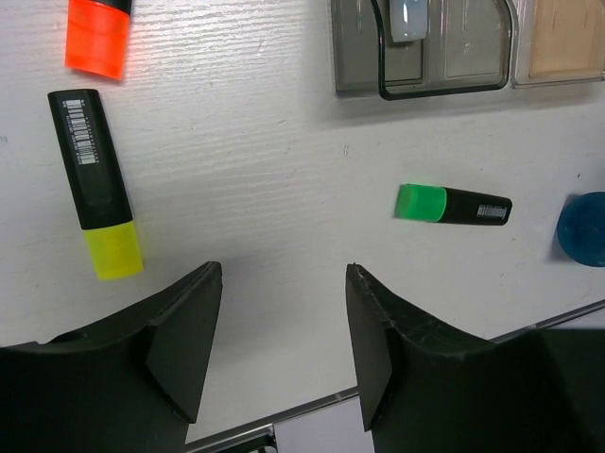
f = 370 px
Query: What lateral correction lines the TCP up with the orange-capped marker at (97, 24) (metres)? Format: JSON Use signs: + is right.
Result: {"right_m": -0.091}
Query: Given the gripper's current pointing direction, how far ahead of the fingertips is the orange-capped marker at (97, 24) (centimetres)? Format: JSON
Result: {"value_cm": 10.8}
